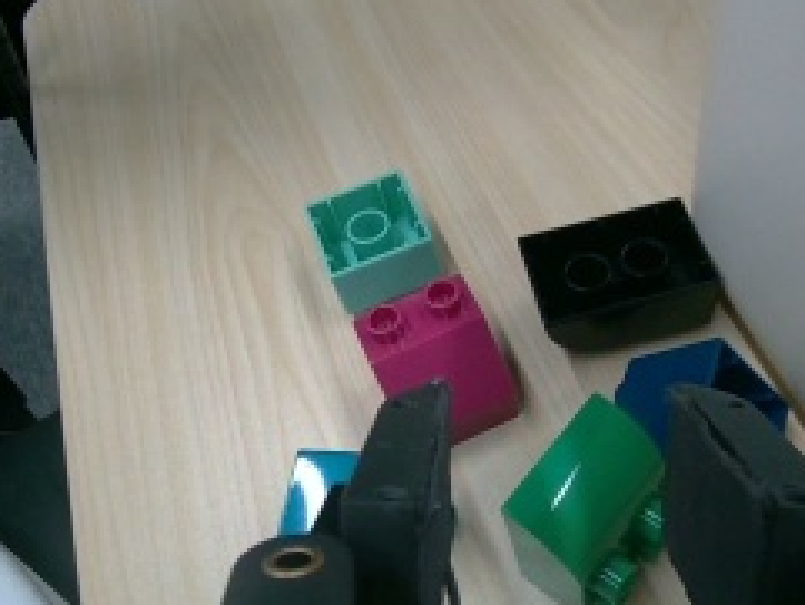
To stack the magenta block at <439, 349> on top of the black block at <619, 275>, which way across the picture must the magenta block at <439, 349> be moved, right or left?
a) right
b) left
a)

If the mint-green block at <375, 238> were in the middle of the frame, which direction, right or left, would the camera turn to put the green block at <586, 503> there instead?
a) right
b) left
a)

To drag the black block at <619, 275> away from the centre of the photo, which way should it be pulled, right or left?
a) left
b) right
b)

